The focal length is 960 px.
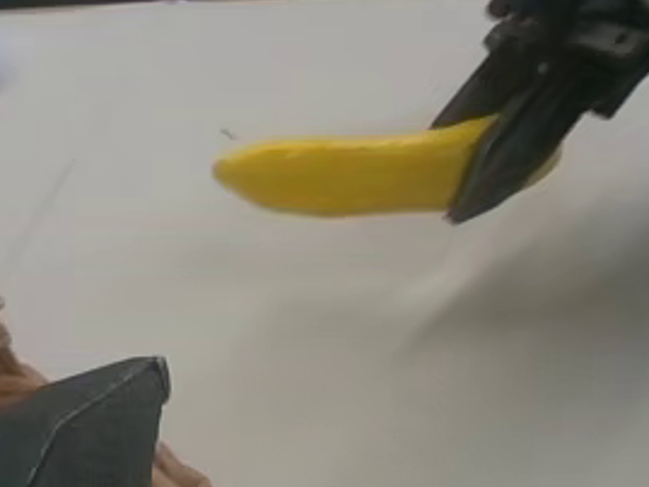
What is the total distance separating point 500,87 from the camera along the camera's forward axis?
1.194 feet

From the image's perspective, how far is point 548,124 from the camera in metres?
0.347

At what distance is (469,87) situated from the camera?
1.236 ft

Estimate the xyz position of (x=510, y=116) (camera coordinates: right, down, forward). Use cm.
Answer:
(6.8, -4.6, 34.9)

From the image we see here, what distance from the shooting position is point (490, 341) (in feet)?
1.275

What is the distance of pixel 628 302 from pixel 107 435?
34.6 cm

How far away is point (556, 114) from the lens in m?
0.346

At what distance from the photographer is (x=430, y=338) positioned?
1.294 feet

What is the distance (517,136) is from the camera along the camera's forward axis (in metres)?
0.349

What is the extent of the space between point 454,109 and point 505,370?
0.105 m

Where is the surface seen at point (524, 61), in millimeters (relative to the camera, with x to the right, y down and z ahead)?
(74, -67, 352)

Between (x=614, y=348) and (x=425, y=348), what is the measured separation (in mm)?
76

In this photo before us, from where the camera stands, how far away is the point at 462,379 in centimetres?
37.3

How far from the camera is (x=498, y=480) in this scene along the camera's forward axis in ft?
1.083

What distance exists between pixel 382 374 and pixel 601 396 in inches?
3.40

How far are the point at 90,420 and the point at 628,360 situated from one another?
32.2cm

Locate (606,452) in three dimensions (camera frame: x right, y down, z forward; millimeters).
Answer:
(102, 75, 334)
